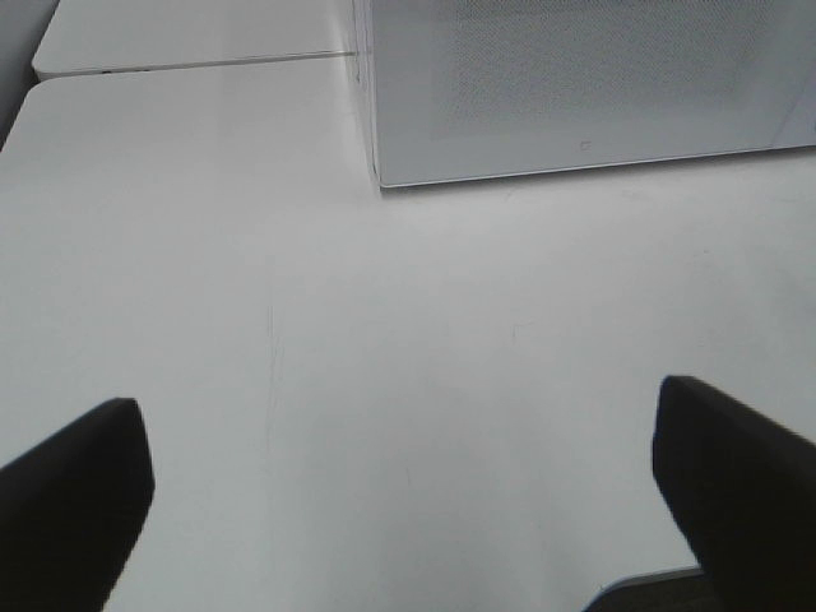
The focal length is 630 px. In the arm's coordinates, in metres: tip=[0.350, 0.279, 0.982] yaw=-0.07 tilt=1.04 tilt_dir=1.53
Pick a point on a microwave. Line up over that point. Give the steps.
Microwave: pixel (574, 77)
Going straight down, the gripper lands: below the image
Error right in the image: about 0.117 m
Error up in the image: about 0.342 m
Image right, in the arm's axes = (cos(yaw), sin(yaw)) = (cos(-0.07), sin(-0.07)) = (0.998, -0.070)
Image up, in the arm's axes = (-sin(yaw), cos(yaw)) = (0.070, 0.998)
Move = error right * image right + error up * image up = 0.117 * (0.998, -0.070) + 0.342 * (0.070, 0.998) = (0.141, 0.333) m
New position = tip + move = (0.350, 0.279) + (0.141, 0.333) = (0.491, 0.612) m
Length of the move = sqrt(0.141^2 + 0.333^2) = 0.362 m
Lined up to begin with (within 0.02 m)? 0.362 >= 0.02, so no
